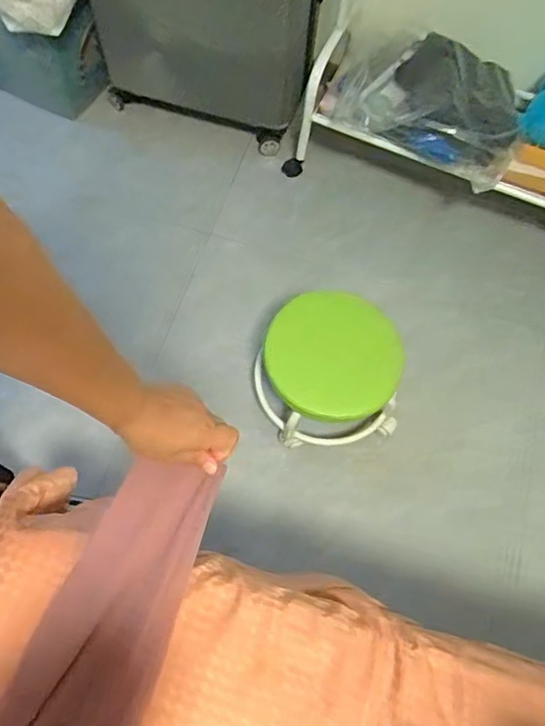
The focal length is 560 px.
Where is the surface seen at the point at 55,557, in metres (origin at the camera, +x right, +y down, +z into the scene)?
(-0.211, 0.189, 0.544)

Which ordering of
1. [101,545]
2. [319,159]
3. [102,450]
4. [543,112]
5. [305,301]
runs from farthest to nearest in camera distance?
[319,159]
[543,112]
[102,450]
[305,301]
[101,545]

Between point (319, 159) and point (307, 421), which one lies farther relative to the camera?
point (319, 159)

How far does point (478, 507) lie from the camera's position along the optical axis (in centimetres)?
113.8

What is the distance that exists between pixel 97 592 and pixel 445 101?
3.518ft

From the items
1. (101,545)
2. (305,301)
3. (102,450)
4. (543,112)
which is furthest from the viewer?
(543,112)

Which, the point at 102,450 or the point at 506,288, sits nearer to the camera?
the point at 102,450

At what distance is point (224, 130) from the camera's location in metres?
1.425

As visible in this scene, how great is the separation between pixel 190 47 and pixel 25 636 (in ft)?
4.107

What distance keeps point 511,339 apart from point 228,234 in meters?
0.704

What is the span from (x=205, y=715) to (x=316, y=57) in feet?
4.368

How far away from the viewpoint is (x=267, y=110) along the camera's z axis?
4.566 feet

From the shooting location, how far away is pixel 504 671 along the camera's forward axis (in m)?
0.556

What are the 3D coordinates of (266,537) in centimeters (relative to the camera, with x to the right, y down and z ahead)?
(-1.1, 34.9, 111.7)

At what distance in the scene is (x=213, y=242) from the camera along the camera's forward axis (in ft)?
4.347

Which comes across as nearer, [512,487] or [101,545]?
[101,545]

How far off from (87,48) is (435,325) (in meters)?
1.063

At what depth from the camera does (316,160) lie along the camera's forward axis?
1.481 meters

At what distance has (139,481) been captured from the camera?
22.10 inches

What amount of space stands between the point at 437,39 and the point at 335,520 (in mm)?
1044

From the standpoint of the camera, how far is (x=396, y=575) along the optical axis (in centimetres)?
107.5

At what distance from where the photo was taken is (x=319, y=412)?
0.969m

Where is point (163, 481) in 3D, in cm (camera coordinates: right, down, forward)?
(-11.0, 12.0, 56.3)
